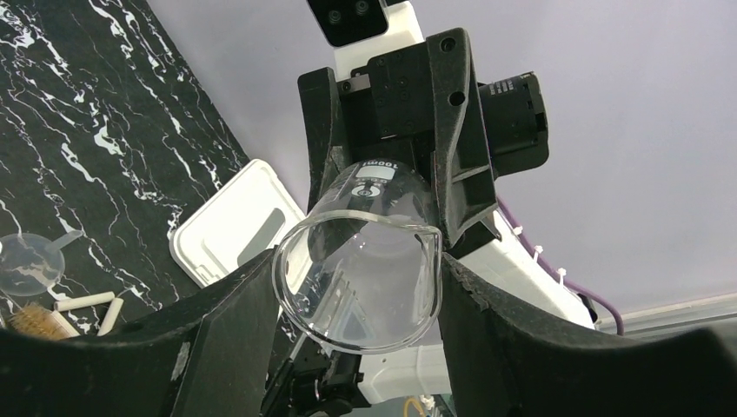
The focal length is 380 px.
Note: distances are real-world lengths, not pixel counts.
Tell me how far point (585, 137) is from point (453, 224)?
54.1 centimetres

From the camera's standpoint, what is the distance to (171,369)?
6.1 cm

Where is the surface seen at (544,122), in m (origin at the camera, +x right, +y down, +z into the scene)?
(0.133, -0.065, 0.271)

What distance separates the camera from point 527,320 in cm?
7.9

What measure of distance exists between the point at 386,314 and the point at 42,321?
1.261ft

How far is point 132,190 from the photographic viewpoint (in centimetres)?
49.2

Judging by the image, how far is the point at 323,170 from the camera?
0.195 m

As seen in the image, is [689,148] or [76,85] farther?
[689,148]

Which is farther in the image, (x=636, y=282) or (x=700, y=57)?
(x=636, y=282)

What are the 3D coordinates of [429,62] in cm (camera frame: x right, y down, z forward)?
(3.7, -8.1, 20.2)

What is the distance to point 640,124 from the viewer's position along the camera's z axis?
0.559 m

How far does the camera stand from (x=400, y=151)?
23.1 centimetres

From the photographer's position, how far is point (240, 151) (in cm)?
70.6

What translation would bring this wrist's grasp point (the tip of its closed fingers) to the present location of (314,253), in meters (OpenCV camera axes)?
(-0.015, -0.003, -0.016)

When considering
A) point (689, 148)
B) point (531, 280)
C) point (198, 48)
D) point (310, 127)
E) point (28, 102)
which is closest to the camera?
point (310, 127)

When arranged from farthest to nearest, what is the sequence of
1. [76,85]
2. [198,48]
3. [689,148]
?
[198,48]
[689,148]
[76,85]

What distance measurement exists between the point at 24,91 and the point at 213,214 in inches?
10.33

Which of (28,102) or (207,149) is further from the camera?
(207,149)

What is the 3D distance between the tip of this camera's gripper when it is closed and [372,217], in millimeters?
33

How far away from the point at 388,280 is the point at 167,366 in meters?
0.086

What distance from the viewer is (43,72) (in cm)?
44.7

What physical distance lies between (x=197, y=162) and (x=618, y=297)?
80.2 centimetres

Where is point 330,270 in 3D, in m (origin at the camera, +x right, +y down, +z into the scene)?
(-0.011, 0.021, 0.136)

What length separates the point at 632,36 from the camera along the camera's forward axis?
1.670 ft

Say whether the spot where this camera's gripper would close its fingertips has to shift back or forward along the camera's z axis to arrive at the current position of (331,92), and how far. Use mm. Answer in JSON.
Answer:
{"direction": "forward", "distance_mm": 72}

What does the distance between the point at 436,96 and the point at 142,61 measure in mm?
571

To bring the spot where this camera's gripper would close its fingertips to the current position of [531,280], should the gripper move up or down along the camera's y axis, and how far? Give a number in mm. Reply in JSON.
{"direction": "down", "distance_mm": 48}
